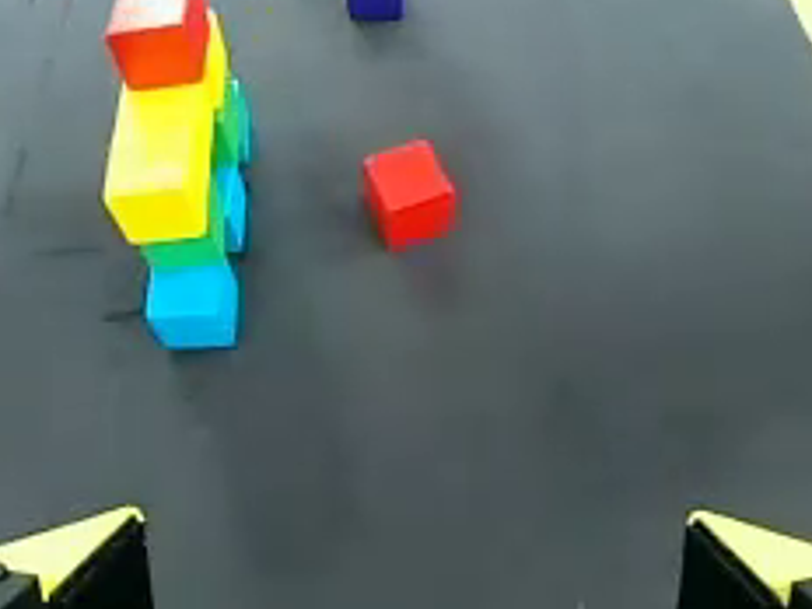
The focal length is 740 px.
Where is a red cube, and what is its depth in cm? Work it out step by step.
Location: (404, 183)
Edges: (393, 148), (426, 240)
Apparent size = √((426 - 393)² + (240 - 148)²) = 98 px
True size ≈ 4.2 cm
Depth = focal length · true size / apparent size = 740 · 4.2 / 98 = 31.7 cm
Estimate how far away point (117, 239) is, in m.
0.331
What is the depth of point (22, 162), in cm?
35.7
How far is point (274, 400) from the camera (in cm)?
28.9
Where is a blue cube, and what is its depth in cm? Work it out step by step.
Location: (187, 299)
Edges: (145, 306), (236, 306)
Apparent size = 236 - 145 = 91 px
True size ≈ 3.7 cm
Depth = focal length · true size / apparent size = 740 · 3.7 / 91 = 30.1 cm
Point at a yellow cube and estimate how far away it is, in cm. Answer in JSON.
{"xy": [162, 124], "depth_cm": 24.8}
